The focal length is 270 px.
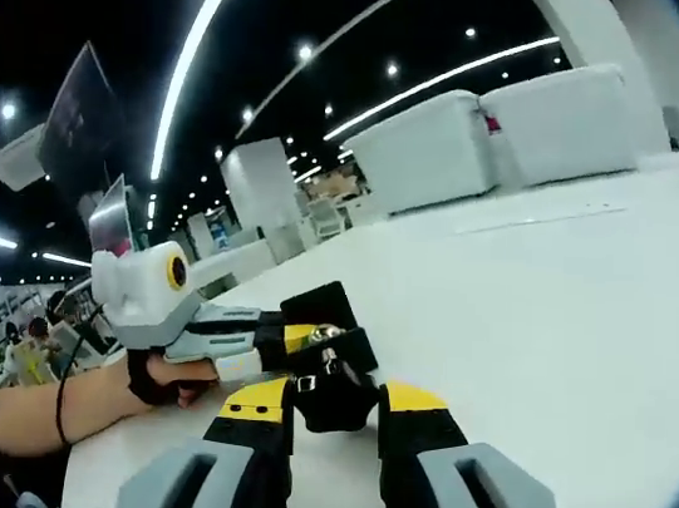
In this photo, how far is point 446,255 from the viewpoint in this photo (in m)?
0.33

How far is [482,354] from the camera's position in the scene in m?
0.14

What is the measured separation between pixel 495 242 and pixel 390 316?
0.594 ft

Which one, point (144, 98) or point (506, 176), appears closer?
point (506, 176)

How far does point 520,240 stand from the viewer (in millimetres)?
270

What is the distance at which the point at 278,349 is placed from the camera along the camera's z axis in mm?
168

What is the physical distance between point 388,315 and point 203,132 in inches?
172.77

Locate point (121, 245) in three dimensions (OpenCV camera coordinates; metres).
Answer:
(-0.615, -0.026, 0.562)

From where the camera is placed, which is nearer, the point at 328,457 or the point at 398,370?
the point at 328,457

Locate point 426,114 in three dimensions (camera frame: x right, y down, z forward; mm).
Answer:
(224, -361, 595)

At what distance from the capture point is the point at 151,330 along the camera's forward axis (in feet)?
0.46

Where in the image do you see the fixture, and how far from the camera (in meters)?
[321,307], 0.198 meters

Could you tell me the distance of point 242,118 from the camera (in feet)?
11.90

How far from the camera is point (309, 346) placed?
15.4 centimetres

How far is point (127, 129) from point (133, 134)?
0.18m

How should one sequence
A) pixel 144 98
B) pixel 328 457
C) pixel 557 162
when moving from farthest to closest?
pixel 144 98 → pixel 557 162 → pixel 328 457

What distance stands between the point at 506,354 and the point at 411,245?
1.034 ft

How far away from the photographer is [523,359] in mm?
115
